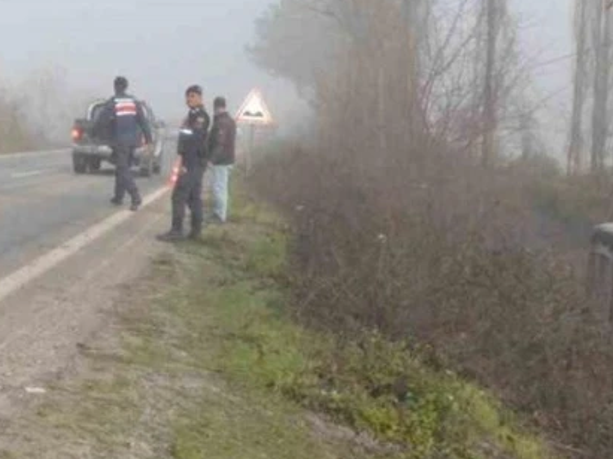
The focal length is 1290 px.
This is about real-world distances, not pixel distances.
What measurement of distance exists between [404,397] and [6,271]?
4.03m

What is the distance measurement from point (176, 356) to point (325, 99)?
23098mm

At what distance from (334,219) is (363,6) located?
15.7 m

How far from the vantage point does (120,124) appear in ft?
51.6

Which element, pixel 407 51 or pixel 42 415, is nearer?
pixel 42 415

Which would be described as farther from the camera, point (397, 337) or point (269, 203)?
point (269, 203)

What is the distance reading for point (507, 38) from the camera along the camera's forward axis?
29.7m

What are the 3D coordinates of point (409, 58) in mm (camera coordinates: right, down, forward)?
(1929, -3210, 24174)

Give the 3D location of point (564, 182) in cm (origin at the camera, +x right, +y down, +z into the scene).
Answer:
(622, -115, 3152)

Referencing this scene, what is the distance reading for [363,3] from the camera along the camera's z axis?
1107 inches

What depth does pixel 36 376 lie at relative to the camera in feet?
21.4

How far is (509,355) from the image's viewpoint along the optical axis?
9.72 m

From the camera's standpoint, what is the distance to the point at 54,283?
394 inches

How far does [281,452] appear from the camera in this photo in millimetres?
6030

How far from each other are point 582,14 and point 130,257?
26034mm

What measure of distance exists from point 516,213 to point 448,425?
15.0 m

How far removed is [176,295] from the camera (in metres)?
10.0

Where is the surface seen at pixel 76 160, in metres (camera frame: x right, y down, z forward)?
(-5.56, -1.67, 30.88)

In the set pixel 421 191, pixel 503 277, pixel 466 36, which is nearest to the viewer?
pixel 503 277

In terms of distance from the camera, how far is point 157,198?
20582 mm

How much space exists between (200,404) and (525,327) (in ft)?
13.5

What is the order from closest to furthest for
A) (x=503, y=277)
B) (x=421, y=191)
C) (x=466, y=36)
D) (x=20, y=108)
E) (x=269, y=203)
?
(x=503, y=277) → (x=421, y=191) → (x=269, y=203) → (x=466, y=36) → (x=20, y=108)

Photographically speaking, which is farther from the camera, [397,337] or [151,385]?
[397,337]
